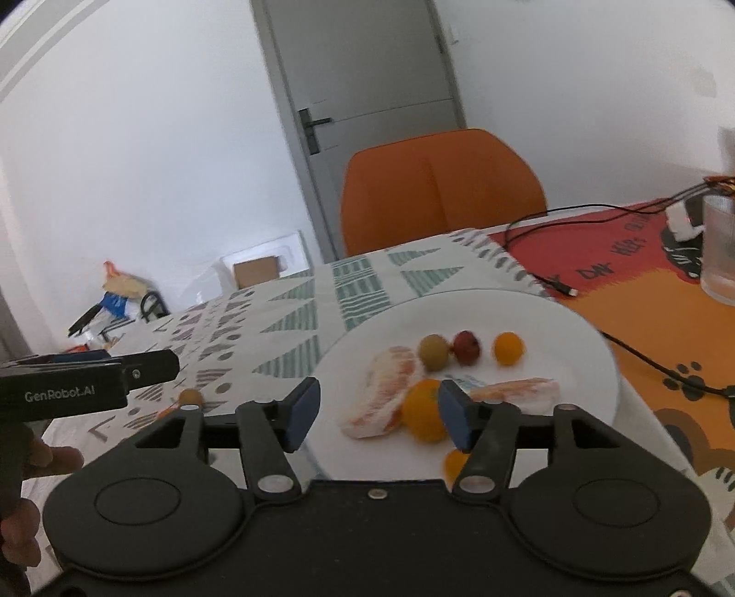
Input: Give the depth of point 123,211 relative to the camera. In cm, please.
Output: 150.6 cm
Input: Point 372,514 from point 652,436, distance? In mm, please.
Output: 200 mm
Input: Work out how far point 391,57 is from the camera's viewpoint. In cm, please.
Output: 137.3 cm
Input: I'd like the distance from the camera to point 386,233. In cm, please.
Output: 73.5 cm
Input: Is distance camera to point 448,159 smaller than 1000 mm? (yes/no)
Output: yes
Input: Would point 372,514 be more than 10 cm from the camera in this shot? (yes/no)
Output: no
